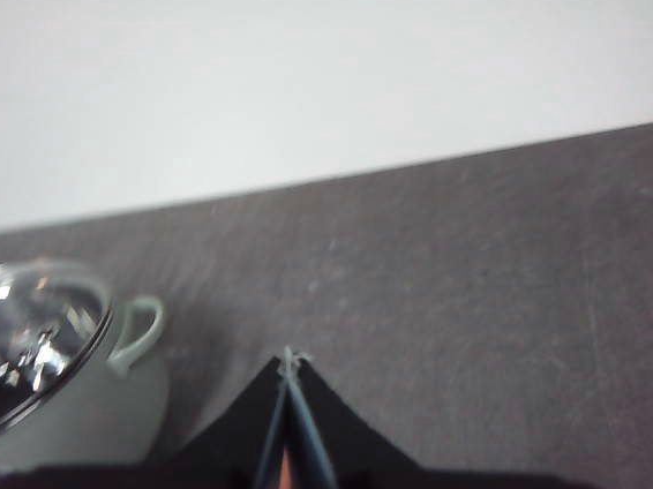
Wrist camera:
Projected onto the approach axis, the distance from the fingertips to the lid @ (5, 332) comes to 0.32 metres.
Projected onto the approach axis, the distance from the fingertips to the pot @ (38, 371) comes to 0.32 metres.
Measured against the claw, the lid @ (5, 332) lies left.
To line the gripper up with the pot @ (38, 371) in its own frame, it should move 0.24 metres to the left and 0.20 metres down.
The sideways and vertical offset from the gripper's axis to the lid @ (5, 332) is 0.26 metres to the left and 0.16 metres down.
